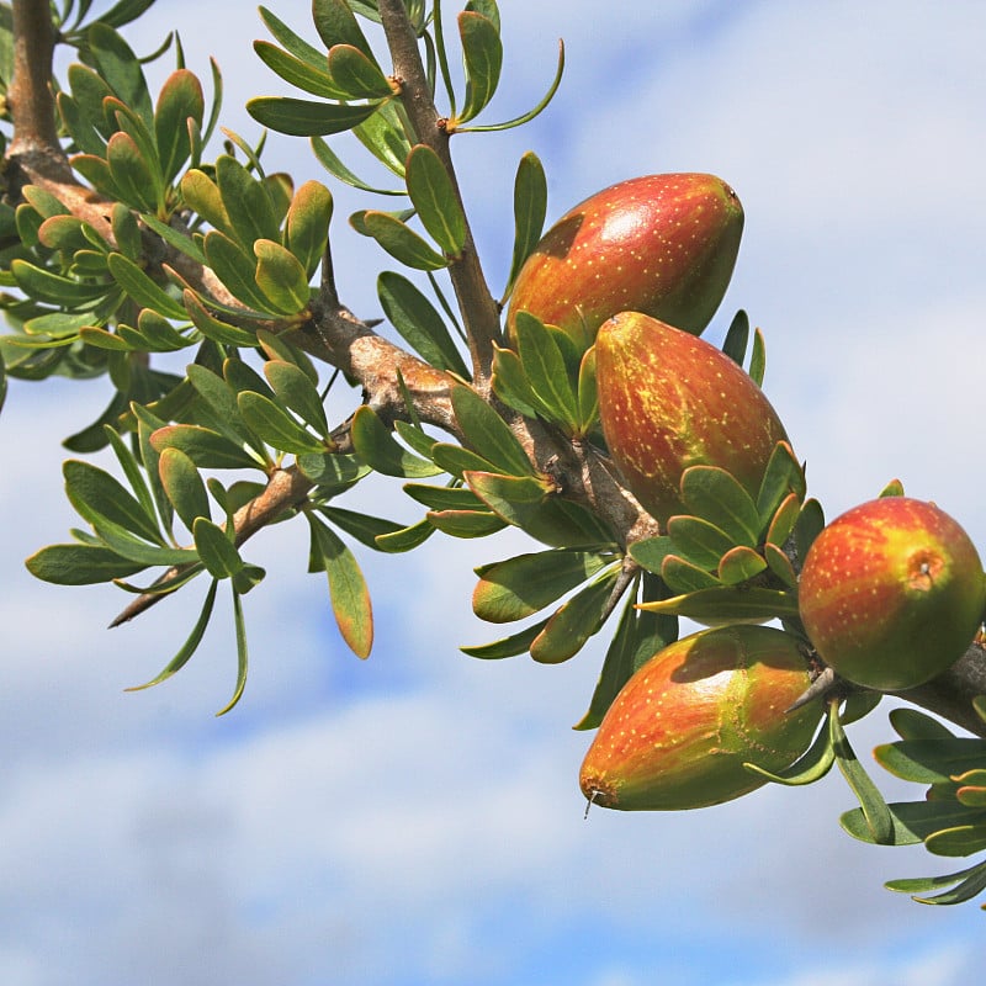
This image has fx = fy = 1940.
Q1. the yellow green fruit @ (635, 255) how wide
Tell me briefly.
A1. Roughly 2.3 cm.

Q2. how wide would u say the green argan fruit @ (703, 721) is
Tell me briefly.
A2. Something like 2.3 cm.

Q3. What's the length of the vector from the yellow green fruit @ (635, 255) to the green leaf @ (729, 604)? Tell me briefly.
A3. ~5.5 cm

Q4. How much length does the yellow green fruit @ (635, 255) have? Tell me briefly.
A4. Roughly 3.7 cm at its longest.

Q5. Give me a length estimate for the green leaf @ (729, 604). Answer in a sentence.
A5. It's about 2.2 cm long.

Q6. longest dimension the green argan fruit @ (703, 721)
Tell me briefly.
A6. About 3.5 cm, I think.

